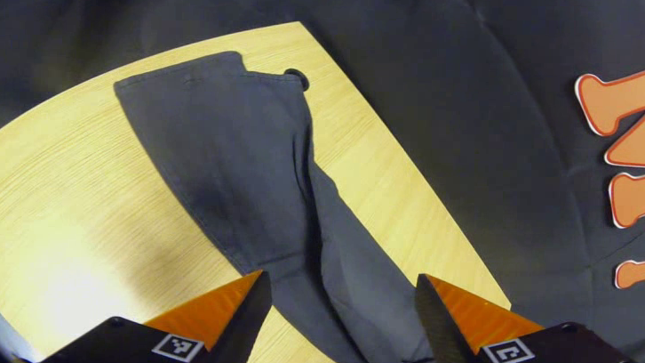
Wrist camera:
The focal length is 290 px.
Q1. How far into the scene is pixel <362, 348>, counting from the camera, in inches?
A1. 14.3 in or so.

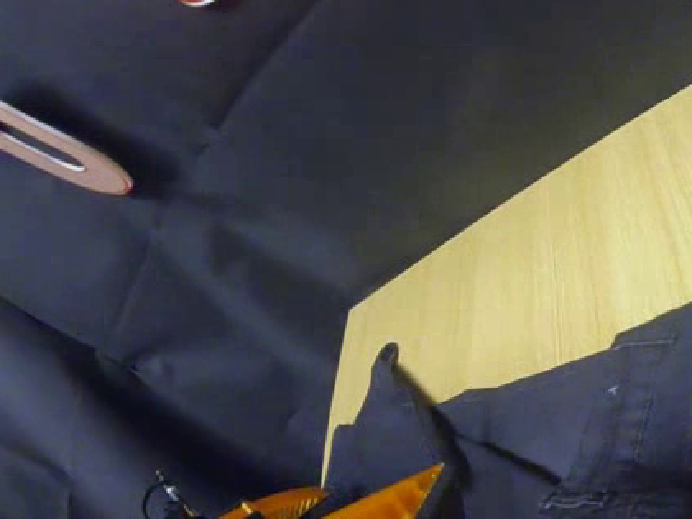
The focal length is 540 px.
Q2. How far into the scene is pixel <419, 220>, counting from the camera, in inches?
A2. 23.5 in or so.

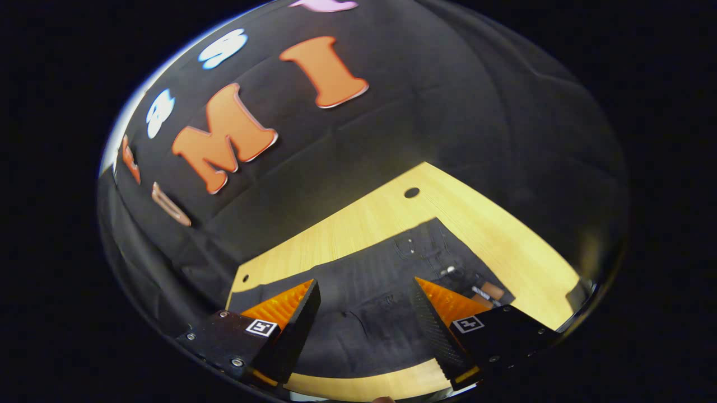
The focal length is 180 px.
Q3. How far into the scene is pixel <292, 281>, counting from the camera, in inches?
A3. 19.3 in or so.

